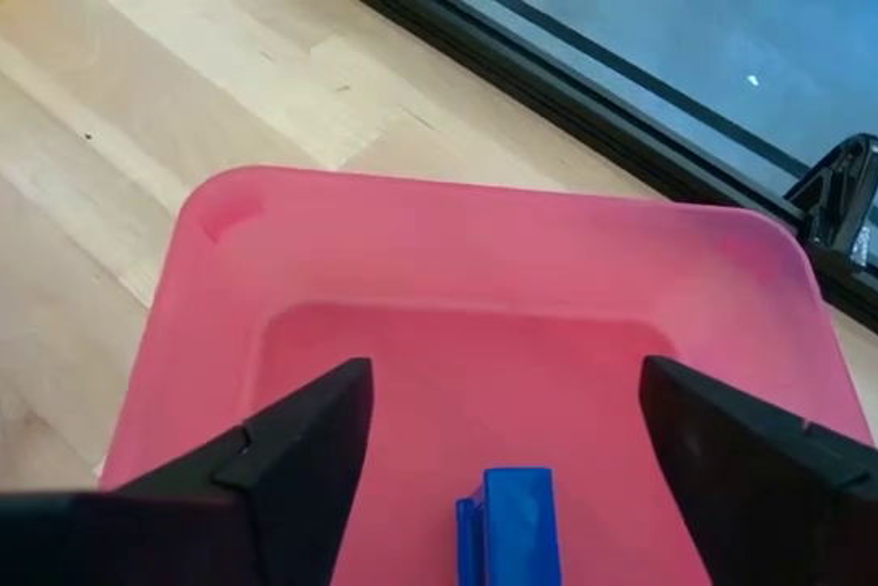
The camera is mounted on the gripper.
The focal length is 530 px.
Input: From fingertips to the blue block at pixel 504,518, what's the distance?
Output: ~3.3 centimetres.
